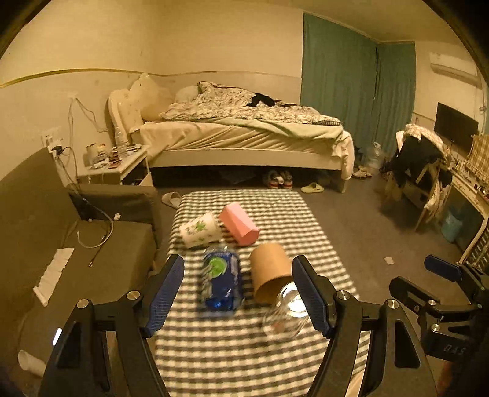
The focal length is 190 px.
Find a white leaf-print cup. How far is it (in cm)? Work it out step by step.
Location: (200, 234)
Edges: (182, 239), (219, 224)
Size in the image = sqrt((219 - 182)^2 + (239 - 224)^2) = 40 px
True size ≈ 8.5 cm
Distance = focal length * true size / size in the image = 190 * 8.5 / 40 = 40.4 cm
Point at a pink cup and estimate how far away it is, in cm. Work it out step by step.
Location: (238, 224)
Edges: (225, 206), (253, 243)
Size in the image = sqrt((253 - 225)^2 + (243 - 206)^2) = 46 px
True size ≈ 10.8 cm
Distance = focal length * true size / size in the image = 190 * 10.8 / 46 = 44.6 cm
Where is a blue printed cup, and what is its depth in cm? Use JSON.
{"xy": [222, 279], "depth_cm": 27.9}
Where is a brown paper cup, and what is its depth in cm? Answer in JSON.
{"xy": [270, 275], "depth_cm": 27.0}
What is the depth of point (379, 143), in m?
2.493
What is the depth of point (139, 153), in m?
1.094
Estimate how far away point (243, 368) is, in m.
0.207
